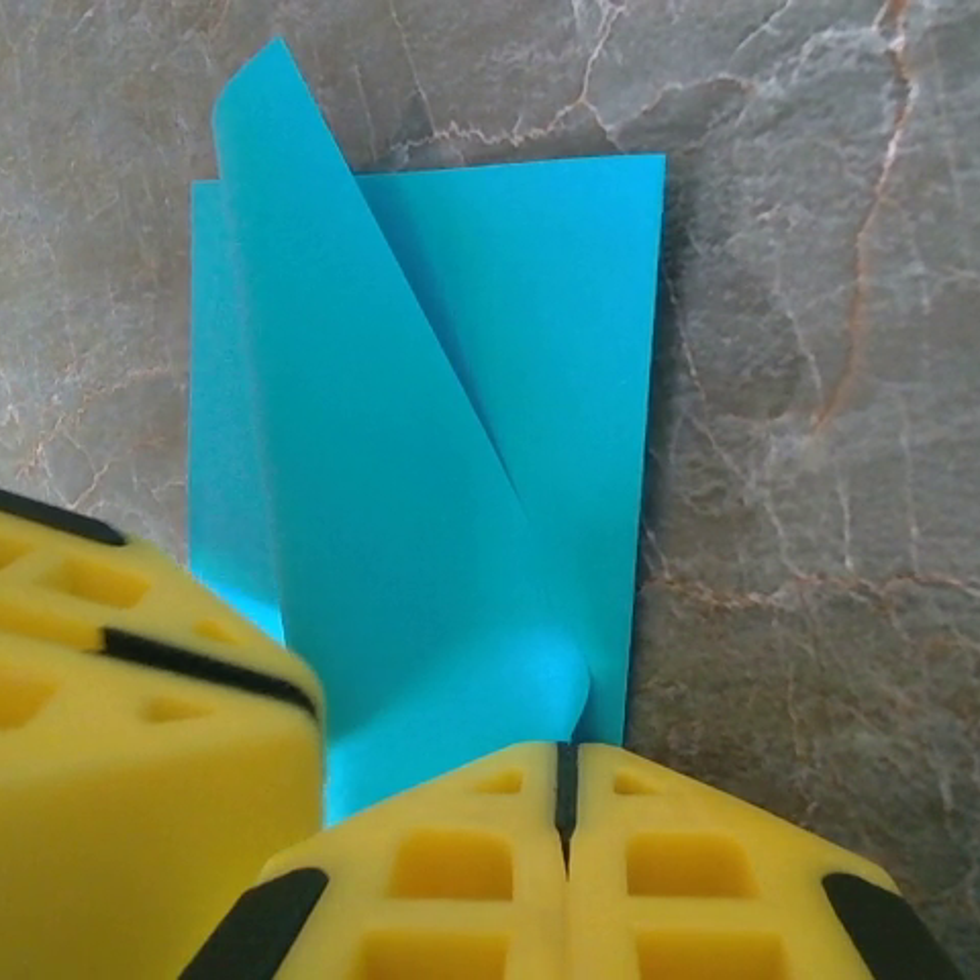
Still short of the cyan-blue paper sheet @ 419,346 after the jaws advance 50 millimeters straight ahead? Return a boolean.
false

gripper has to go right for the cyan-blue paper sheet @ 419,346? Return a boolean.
false

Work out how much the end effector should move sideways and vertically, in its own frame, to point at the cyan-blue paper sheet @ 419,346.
left: 19 millimeters; up: 46 millimeters

